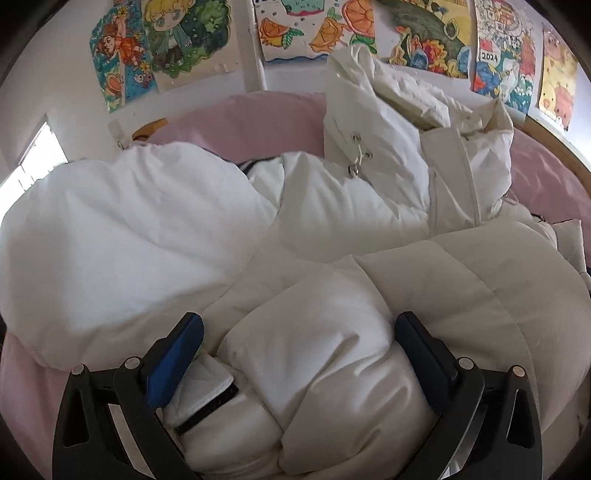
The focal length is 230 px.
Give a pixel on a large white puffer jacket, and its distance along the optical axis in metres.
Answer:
(369, 229), 0.144 metres

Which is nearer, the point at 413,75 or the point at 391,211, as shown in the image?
the point at 391,211

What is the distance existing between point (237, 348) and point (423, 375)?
0.248ft

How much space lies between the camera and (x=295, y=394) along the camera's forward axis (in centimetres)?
7.1

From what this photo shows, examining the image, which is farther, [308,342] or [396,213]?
[396,213]

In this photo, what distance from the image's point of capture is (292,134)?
0.269m

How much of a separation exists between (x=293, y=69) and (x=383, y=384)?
1.903ft

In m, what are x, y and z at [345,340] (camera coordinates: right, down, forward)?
(0.019, 0.036, 0.081)

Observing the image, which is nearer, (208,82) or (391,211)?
(391,211)

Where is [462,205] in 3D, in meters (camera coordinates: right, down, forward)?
(0.158, -0.042, 0.172)

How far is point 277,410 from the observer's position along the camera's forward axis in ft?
0.224

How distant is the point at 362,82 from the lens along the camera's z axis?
0.168 metres

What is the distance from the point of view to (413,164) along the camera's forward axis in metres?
0.178

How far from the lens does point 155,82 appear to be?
412 mm

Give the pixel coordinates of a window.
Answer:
[33,155]

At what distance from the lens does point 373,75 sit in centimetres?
17.6

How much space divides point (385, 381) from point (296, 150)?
0.249 m

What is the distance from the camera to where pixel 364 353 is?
0.262 feet

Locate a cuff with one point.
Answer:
(203, 387)

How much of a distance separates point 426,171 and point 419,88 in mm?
137
